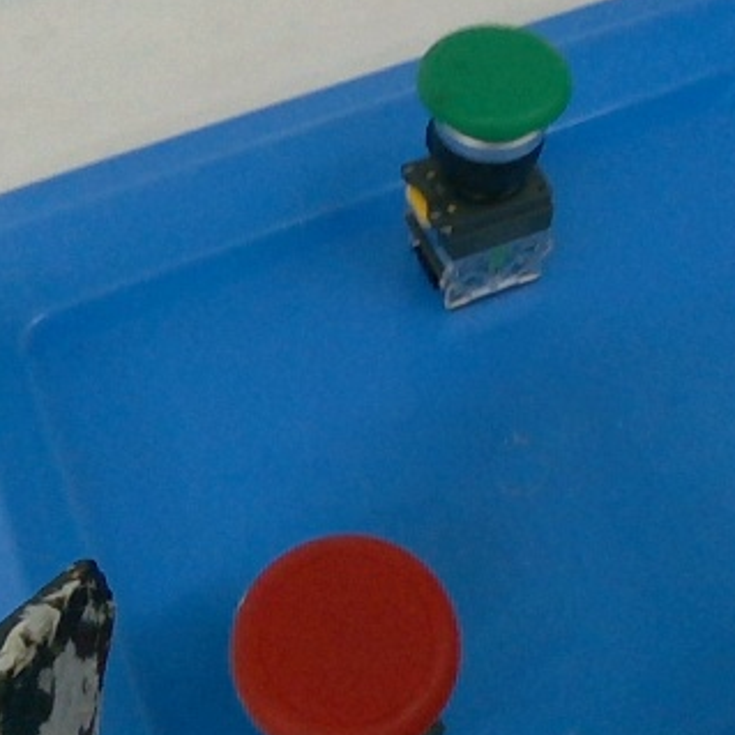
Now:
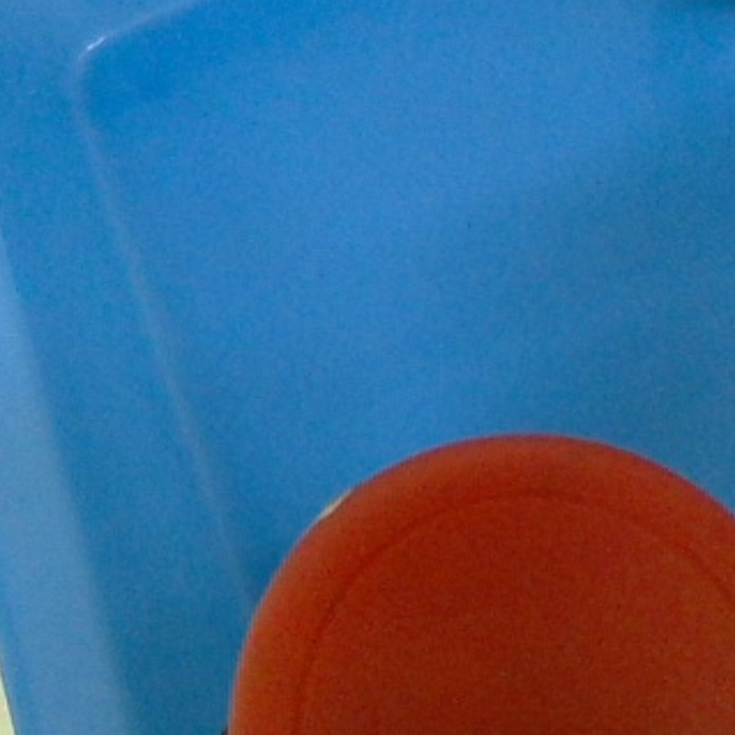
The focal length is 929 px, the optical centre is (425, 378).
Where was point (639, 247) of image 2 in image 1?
[375, 454]
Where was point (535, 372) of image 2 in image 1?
[311, 529]
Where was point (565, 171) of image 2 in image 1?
[334, 407]
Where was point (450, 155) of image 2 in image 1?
[264, 396]
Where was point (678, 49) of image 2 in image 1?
[404, 334]
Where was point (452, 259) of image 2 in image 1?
[264, 461]
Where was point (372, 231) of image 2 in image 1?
[215, 443]
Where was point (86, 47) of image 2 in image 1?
[30, 319]
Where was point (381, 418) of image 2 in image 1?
[217, 558]
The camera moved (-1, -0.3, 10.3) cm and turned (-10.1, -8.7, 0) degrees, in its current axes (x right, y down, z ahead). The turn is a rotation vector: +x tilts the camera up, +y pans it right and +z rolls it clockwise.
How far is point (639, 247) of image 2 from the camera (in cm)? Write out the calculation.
In image 1: (375, 454)
Lens distortion: small
Without the rotation = (375, 454) rotated by (10.1, 8.7, 0) degrees = (517, 289)
Parallax in x = 517 - 639 = -122 px
Pixels from centre = 517 - 425 = 92 px
Depth = (focal length * move right - pixels from centre * move ahead) / parallax = (929 * (-1) - 92 * 10.3) / (-122) = (-929 - 947.6) / (-122) = -1876.6 / (-122) = 15.4 cm
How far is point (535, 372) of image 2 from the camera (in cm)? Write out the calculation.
In image 1: (311, 529)
Lens distortion: small
Without the rotation = (311, 529) rotated by (10.1, 8.7, 0) degrees = (454, 363)
Parallax in x = 454 - 535 = -81 px
Pixels from centre = 454 - 425 = 29 px
Depth = (focal length * move right - pixels from centre * move ahead) / parallax = (929 * (-1) - 29 * 10.3) / (-81) = (-929 - 298.7) / (-81) = -1227.7 / (-81) = 15.2 cm
